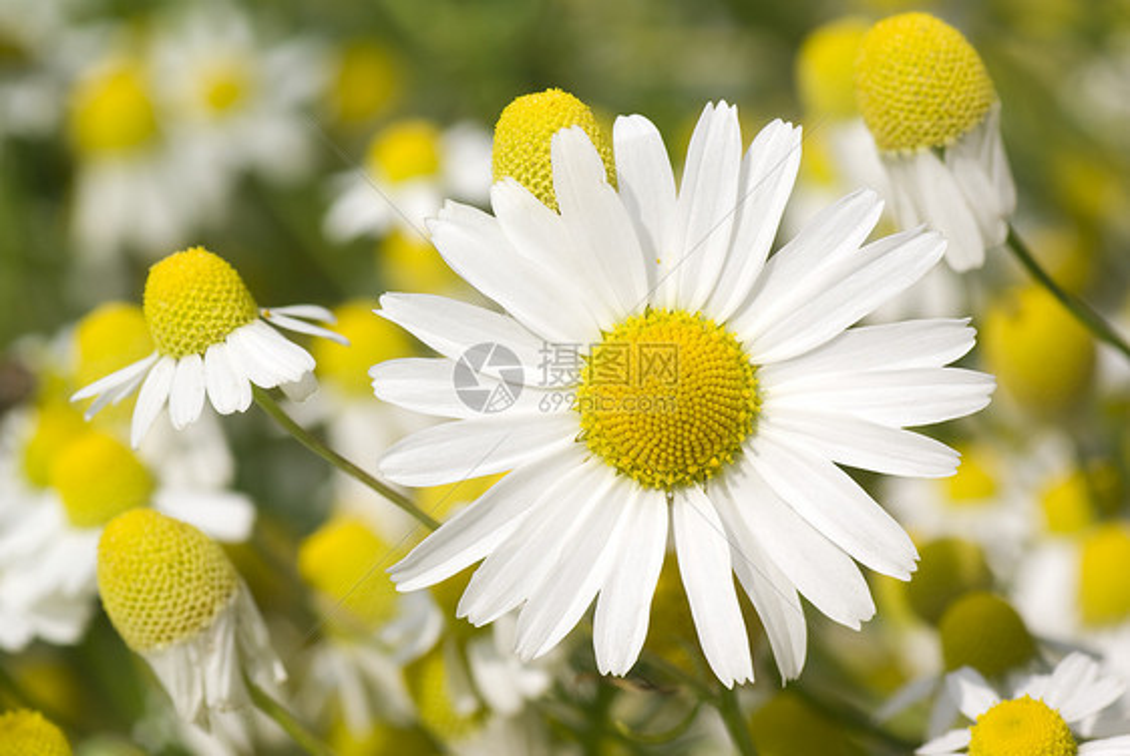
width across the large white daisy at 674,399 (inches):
1.1
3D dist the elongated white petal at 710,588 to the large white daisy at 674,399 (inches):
0.3
